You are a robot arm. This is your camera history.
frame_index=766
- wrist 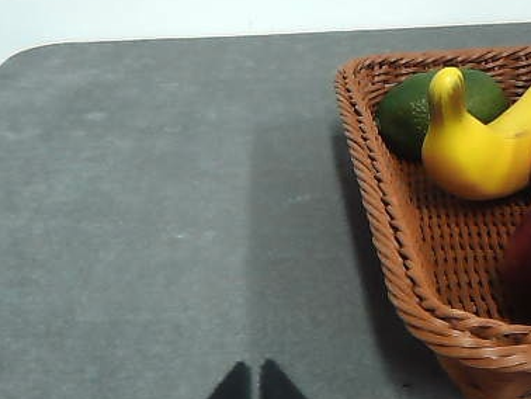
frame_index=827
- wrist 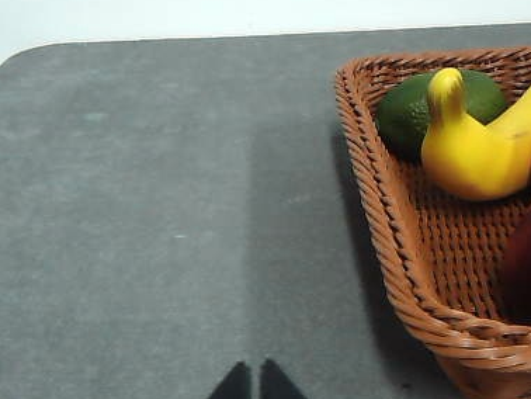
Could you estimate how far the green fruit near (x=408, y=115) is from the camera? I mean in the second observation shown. I'd estimate 395 mm.
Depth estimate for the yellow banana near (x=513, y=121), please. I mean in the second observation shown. Close to 363 mm.
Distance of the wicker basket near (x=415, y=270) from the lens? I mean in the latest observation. The camera is 235 mm from the wicker basket near (x=415, y=270).
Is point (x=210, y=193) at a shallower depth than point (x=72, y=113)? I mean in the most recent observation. yep
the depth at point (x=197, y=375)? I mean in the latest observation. About 278 mm from the camera.
